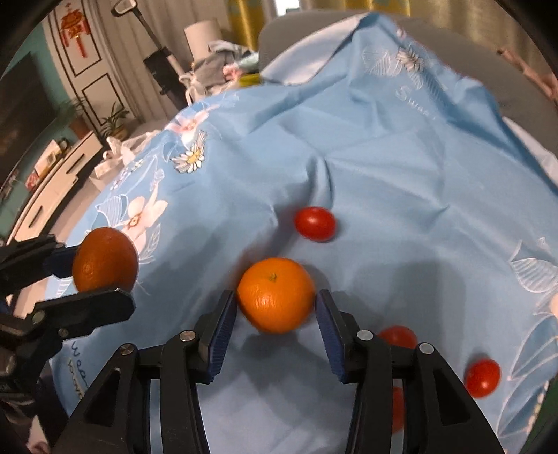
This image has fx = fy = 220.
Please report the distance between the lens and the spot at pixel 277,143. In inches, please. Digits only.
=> 7.8
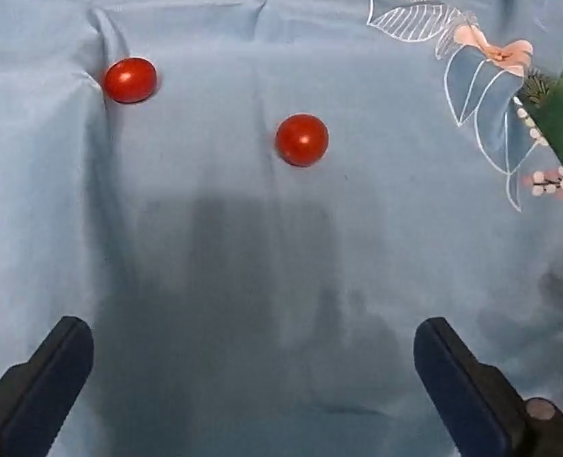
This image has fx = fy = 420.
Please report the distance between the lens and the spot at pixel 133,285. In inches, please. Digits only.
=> 6.7
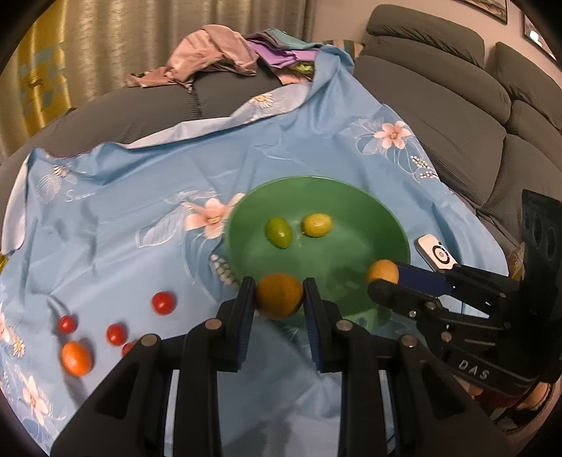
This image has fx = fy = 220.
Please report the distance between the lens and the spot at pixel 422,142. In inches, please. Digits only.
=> 20.4
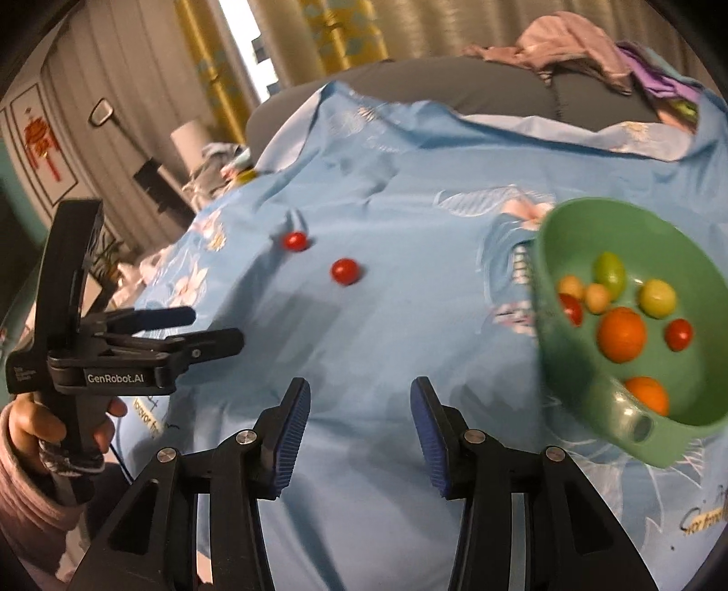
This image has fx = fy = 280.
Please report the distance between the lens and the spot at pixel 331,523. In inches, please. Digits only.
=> 5.4
